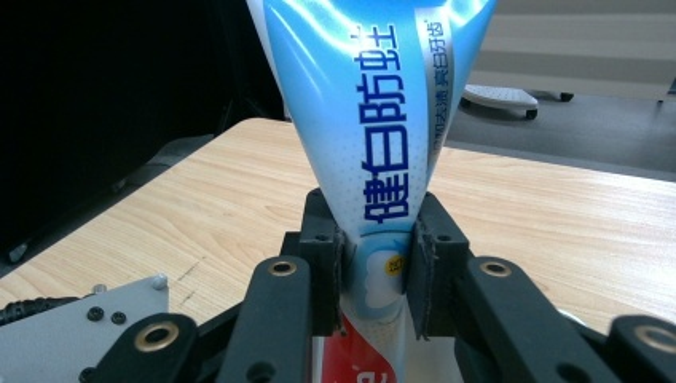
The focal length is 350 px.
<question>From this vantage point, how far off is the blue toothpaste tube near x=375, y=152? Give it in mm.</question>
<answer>Around 75 mm.</answer>
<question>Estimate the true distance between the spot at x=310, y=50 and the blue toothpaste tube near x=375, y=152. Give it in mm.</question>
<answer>Around 25 mm.</answer>
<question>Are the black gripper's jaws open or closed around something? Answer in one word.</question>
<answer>Closed</answer>
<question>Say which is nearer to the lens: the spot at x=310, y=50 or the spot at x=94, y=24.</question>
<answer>The spot at x=310, y=50.</answer>
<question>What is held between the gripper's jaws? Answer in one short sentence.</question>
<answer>A blue and white tube with Chinese writing is between the jaws.</answer>
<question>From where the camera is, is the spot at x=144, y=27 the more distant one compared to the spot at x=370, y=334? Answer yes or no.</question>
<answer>Yes.</answer>
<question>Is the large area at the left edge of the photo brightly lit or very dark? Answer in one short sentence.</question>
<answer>It is very dark, almost black.</answer>
